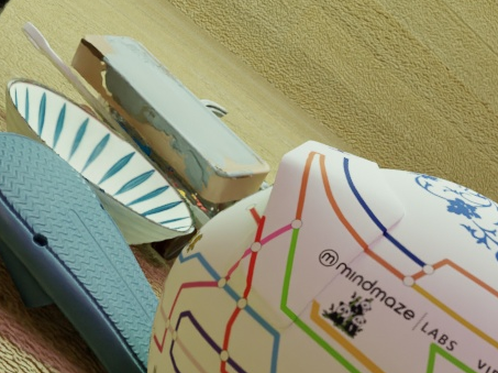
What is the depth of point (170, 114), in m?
0.895
